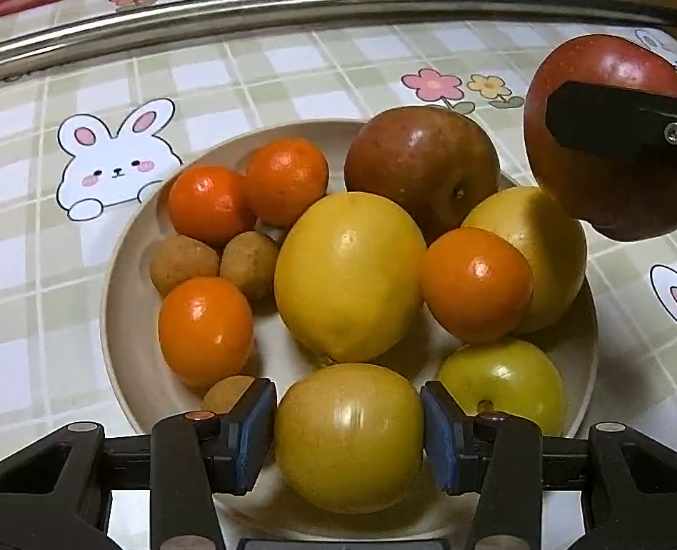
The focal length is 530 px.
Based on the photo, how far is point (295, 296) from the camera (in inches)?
6.47

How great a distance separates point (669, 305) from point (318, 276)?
0.186m

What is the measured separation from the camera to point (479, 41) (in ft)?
1.207

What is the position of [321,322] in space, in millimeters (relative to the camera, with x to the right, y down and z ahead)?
(-5, 14, 161)

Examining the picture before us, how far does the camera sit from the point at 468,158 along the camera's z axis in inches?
7.38

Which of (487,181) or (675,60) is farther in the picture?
(675,60)

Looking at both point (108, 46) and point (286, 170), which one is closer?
point (286, 170)

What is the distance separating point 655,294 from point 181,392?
22.3cm

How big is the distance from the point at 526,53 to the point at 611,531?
38.6 cm

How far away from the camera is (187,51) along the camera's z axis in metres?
0.327

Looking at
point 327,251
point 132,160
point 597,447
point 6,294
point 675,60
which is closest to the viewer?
point 597,447

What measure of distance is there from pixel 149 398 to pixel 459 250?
11.1 cm

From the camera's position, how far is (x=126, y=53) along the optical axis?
32.3 cm

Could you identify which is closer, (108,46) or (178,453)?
(178,453)

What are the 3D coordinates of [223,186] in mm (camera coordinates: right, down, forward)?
(-44, -34, 199)

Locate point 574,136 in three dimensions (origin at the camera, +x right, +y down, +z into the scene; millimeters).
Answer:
(59, -34, 121)

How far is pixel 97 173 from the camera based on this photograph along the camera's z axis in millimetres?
256

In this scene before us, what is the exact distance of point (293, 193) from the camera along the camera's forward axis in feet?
0.614

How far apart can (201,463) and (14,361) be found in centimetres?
15.8

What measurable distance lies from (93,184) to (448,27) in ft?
0.924

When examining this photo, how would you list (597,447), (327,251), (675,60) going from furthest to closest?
(675,60), (327,251), (597,447)

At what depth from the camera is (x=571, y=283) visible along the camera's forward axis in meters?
0.173

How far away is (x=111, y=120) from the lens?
0.929 ft
